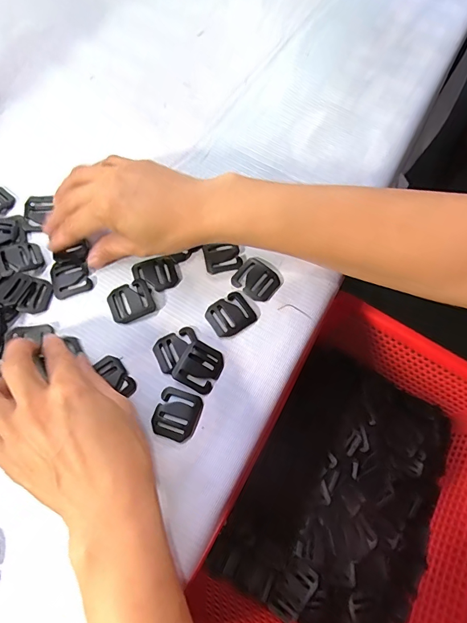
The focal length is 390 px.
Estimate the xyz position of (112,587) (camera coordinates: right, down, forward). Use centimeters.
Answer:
(-6.1, 13.9, 19.5)

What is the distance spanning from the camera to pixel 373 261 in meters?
0.271

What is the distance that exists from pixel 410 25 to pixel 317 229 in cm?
35.8

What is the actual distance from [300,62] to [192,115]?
13.5 centimetres

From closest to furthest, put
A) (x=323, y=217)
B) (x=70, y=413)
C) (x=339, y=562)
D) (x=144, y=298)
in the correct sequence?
(x=70, y=413), (x=323, y=217), (x=144, y=298), (x=339, y=562)

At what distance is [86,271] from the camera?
12.83 inches

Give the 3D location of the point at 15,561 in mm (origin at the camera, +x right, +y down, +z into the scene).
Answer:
(-143, 164, 254)

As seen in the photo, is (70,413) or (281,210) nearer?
(70,413)

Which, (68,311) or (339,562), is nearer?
(68,311)

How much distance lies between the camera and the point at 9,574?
0.252 metres

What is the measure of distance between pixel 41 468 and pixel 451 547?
35.8cm

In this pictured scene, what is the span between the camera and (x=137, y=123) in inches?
15.41

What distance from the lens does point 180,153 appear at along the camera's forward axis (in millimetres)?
374

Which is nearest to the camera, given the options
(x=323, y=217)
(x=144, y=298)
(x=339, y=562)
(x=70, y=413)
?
(x=70, y=413)

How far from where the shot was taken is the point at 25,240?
33.7 centimetres

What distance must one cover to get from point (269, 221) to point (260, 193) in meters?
0.021

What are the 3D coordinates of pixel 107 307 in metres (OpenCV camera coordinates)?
(-0.103, -0.003, 0.316)

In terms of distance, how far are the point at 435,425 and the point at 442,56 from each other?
0.402 metres

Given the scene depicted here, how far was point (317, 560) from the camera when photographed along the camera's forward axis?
1.180 feet

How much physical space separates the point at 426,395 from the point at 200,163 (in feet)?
1.135

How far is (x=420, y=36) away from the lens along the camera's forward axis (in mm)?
441

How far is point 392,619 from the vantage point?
0.351 meters
